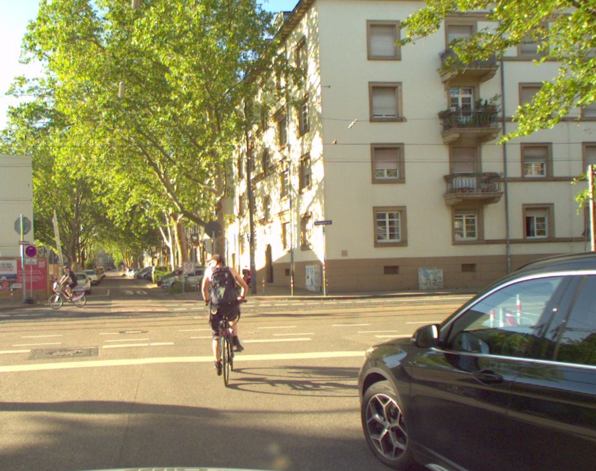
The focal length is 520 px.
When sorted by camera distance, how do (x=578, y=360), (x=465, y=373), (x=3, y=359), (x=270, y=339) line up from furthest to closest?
(x=270, y=339), (x=3, y=359), (x=465, y=373), (x=578, y=360)

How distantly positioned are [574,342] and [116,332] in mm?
11344

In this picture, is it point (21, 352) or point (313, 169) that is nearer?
point (21, 352)

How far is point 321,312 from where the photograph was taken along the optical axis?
58.4 ft

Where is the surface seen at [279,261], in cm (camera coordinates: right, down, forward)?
(-143, 165, 3438)

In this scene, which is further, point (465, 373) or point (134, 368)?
point (134, 368)

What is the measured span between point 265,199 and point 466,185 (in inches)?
492

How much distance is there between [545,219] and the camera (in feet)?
107

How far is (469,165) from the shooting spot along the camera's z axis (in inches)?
1213

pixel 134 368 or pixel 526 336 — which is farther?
pixel 134 368

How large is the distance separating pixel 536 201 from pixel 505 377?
30728mm

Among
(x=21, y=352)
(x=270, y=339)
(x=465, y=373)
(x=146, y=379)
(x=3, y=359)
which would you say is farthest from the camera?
(x=270, y=339)

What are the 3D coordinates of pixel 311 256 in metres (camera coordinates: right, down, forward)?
(0.44, 1.16, 29.45)

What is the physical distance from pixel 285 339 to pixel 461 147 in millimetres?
21990

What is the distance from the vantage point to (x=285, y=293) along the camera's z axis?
90.2 ft

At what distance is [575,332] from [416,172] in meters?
27.3

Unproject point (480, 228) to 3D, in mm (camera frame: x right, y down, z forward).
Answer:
(8921, -267, 30770)

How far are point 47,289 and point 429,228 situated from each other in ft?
69.5

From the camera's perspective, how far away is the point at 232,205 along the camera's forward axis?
5374cm

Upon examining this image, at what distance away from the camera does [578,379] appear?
2.61 meters

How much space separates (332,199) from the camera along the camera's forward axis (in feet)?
91.5

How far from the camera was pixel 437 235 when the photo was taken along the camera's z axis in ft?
97.4

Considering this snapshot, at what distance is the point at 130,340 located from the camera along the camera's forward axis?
10.8 m
